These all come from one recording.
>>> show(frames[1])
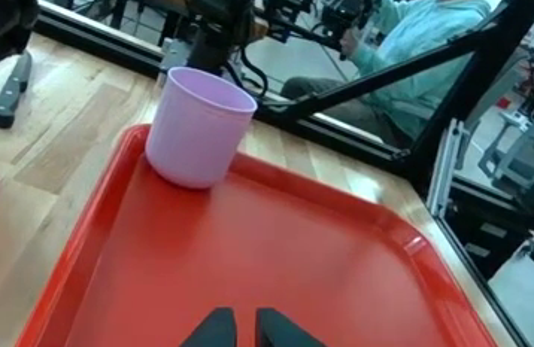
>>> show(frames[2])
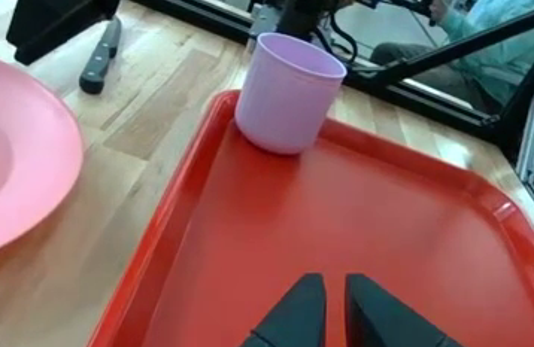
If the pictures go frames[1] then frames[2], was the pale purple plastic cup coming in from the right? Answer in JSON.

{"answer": "no"}

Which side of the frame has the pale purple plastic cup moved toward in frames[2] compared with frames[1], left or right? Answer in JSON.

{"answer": "right"}

